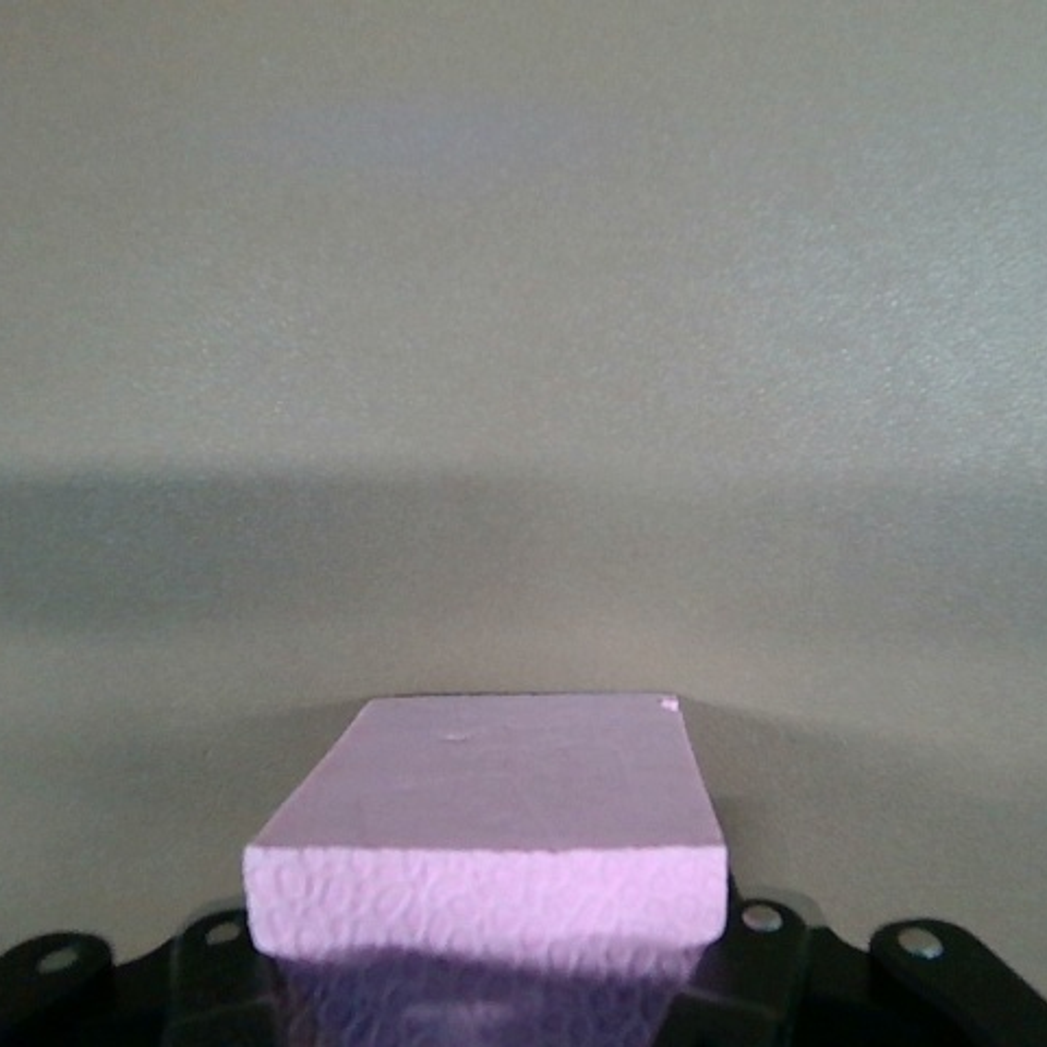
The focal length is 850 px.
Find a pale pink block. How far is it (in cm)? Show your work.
Position in the image: (537, 829)
Edges: (262, 832), (718, 832)
Size in pixels = 718 - 262 = 456 px
Physical size ≈ 5.8 cm
Depth = focal length × physical size / size in pixels = 850 × 5.8 / 456 = 10.8 cm
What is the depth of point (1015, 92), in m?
0.150
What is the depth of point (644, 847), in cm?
10.4
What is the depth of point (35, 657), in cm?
16.9
